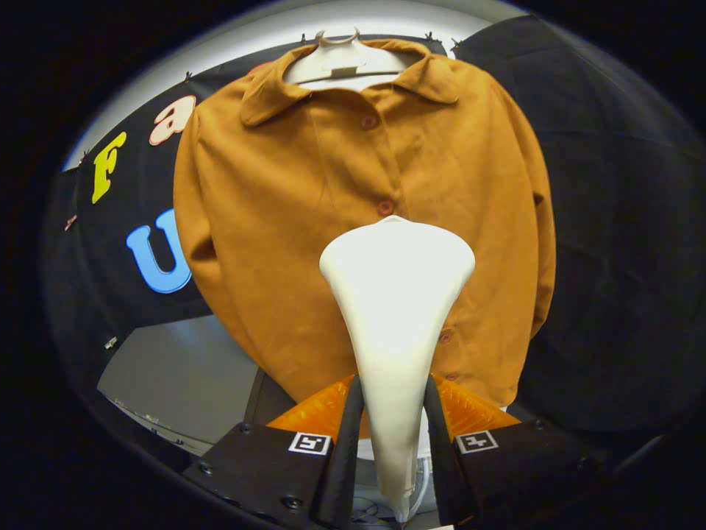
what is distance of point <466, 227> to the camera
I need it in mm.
232 millimetres
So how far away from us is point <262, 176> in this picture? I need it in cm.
23.0 centimetres
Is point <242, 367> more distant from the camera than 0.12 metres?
yes
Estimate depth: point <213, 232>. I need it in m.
0.246 metres
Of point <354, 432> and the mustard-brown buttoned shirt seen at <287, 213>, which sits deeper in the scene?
the mustard-brown buttoned shirt seen at <287, 213>
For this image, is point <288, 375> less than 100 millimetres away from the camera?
no
